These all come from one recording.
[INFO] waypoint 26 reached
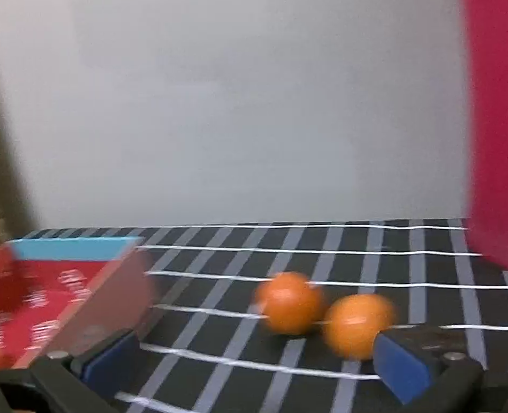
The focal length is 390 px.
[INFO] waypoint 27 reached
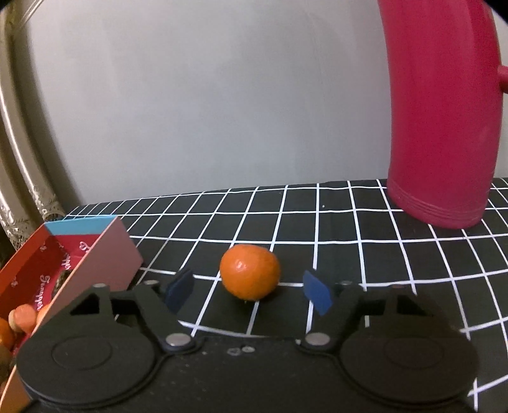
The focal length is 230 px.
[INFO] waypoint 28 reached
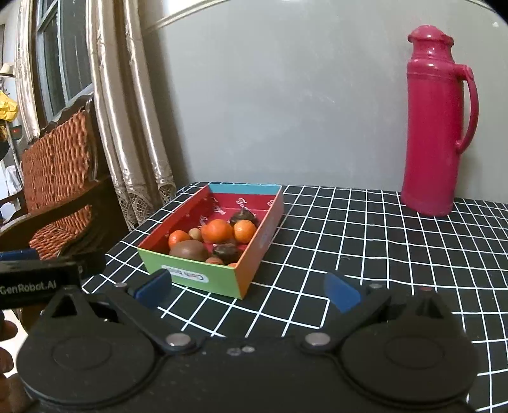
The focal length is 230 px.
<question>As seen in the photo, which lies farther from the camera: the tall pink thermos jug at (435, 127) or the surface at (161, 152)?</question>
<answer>surface at (161, 152)</answer>
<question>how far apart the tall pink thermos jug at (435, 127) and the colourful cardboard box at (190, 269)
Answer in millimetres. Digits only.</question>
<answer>483</answer>
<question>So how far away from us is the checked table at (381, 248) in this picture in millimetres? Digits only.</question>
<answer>339</answer>
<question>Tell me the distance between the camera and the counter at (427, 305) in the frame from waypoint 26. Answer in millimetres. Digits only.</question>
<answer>258</answer>
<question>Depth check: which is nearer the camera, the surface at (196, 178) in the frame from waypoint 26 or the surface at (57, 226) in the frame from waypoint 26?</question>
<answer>surface at (196, 178) in the frame from waypoint 26</answer>
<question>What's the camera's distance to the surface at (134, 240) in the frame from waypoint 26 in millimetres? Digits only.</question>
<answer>300</answer>
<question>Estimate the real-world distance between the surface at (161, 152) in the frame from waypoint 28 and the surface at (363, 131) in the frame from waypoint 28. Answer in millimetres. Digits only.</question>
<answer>587</answer>
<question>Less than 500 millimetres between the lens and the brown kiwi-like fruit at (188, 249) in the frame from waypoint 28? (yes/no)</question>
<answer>yes</answer>
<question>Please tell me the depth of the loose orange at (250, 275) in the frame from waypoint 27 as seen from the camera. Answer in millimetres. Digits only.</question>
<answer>146</answer>
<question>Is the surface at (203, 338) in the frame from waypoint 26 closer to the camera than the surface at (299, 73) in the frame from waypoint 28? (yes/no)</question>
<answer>yes</answer>
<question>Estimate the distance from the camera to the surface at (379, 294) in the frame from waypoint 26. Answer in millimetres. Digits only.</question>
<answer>281</answer>
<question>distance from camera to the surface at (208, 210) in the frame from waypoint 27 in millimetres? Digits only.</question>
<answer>286</answer>
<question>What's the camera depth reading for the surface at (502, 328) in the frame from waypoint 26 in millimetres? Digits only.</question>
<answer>217</answer>
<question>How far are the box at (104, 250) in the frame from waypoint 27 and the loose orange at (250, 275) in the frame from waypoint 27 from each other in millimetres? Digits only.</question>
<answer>126</answer>
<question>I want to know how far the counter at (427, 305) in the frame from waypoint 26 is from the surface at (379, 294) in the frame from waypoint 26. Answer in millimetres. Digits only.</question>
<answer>38</answer>
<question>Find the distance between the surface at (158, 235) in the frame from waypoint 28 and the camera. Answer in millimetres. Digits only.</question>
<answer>373</answer>
